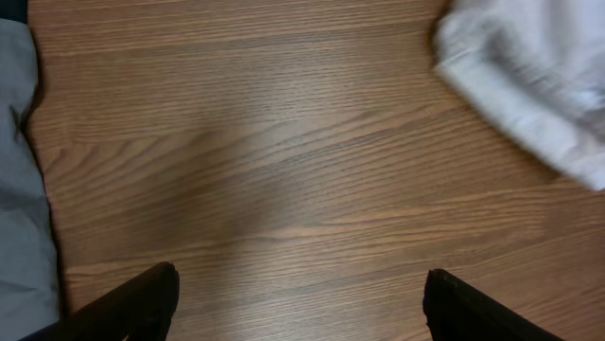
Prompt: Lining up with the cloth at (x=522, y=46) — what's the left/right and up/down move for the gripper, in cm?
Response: Right 23.8cm, up 4.8cm.

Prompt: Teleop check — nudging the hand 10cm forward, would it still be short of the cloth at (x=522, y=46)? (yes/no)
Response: Yes.

